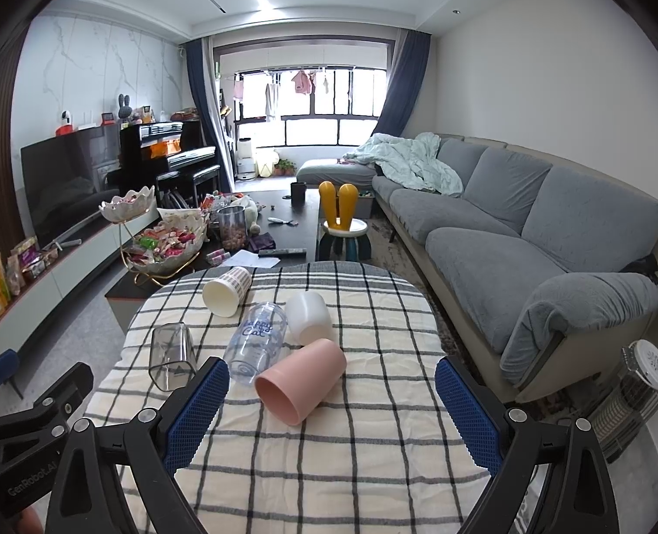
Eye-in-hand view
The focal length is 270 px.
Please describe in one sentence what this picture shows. The picture shows a living room viewed from behind a pair of gripper jaws with blue pads, with several cups and a bottle on a checked tablecloth, a grey sofa on the right, and a television and a piano on the left.
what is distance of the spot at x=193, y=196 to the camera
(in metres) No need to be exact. Roughly 2.5m
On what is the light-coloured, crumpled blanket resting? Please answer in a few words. On the grey sofa.
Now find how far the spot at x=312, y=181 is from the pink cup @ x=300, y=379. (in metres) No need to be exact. Roughly 2.5m
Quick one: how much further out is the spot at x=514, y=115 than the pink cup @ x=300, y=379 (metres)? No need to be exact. Roughly 1.2m
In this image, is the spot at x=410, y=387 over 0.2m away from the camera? Yes
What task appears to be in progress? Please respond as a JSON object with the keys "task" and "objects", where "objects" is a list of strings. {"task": "handling or tidying drinking vessels on a cloth-covered table with a gripper", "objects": ["pink cup", "white patterned cup", "clear glass", "clear plastic bottle", "white translucent container"]}
